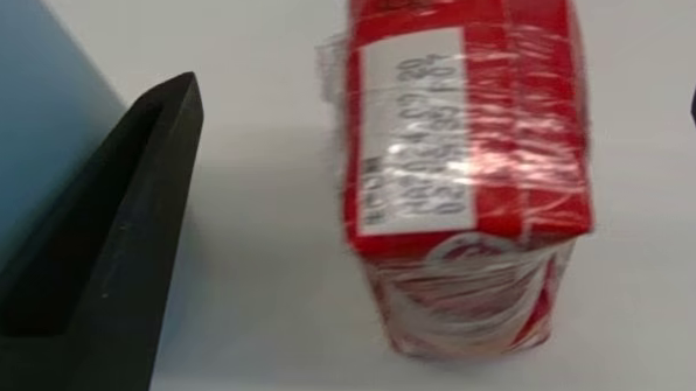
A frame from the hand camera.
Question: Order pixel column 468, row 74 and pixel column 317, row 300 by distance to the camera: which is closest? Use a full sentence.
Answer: Comparing pixel column 468, row 74 with pixel column 317, row 300, the nearer to the camera is pixel column 468, row 74.

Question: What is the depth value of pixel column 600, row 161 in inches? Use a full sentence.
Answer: The camera's distance to pixel column 600, row 161 comes out to 7.2 inches.

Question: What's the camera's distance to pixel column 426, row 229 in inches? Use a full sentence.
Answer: From the lens, pixel column 426, row 229 is about 3.6 inches away.

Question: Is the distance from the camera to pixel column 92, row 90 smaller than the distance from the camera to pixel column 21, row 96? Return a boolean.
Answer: false

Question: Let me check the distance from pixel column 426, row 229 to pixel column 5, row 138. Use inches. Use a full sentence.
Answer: The 3D distance between pixel column 426, row 229 and pixel column 5, row 138 comes to 2.0 inches.

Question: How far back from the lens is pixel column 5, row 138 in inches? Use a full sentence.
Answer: Relative to the camera, pixel column 5, row 138 sits at a depth of 3.6 inches.

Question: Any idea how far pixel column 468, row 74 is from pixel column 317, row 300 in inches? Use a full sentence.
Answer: Pixel column 317, row 300 lies at a distance from pixel column 468, row 74 of about 3.6 inches.

